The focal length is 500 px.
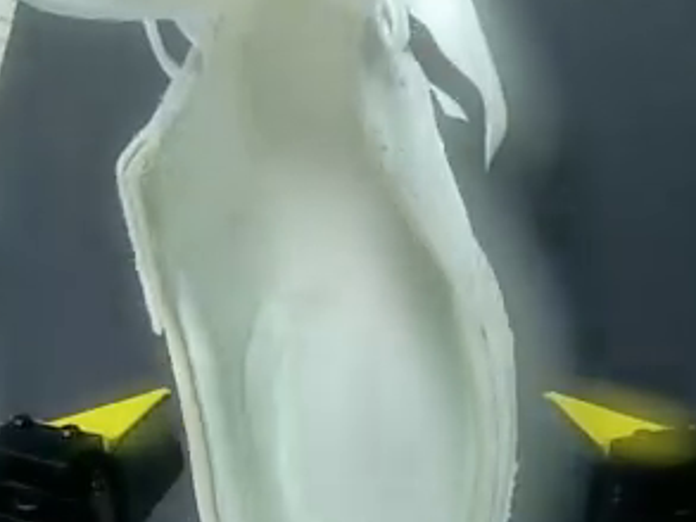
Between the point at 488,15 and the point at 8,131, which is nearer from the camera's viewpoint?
the point at 488,15

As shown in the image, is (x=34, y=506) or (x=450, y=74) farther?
(x=450, y=74)

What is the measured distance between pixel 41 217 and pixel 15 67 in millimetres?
109

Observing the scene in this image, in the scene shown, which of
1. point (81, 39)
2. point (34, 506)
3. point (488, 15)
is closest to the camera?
point (34, 506)

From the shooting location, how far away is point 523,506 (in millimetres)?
169

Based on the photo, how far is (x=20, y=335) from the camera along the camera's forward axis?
0.21m

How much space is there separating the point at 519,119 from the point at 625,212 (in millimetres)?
58

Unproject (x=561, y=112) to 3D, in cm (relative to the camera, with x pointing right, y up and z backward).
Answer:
(8.8, 6.0, -18.7)

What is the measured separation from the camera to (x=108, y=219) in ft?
0.70

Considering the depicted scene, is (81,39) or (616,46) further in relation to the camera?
(81,39)

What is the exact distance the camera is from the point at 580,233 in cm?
17.9

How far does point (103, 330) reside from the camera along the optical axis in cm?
20.6

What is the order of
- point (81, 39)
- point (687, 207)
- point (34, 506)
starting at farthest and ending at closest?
point (81, 39) > point (687, 207) > point (34, 506)

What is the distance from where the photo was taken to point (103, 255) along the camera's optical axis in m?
0.21

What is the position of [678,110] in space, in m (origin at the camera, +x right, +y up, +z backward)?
(0.145, 0.063, -0.178)

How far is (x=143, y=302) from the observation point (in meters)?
0.20

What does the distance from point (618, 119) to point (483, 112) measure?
0.196 ft

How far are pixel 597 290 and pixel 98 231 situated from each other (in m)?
0.22

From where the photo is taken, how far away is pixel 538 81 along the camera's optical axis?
0.623 feet

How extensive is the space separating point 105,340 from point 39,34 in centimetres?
19.4

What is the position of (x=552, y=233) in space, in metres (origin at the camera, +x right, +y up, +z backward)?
(0.078, 0.010, -0.181)

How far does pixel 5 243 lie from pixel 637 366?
304 mm

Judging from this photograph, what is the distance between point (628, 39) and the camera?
0.19 meters
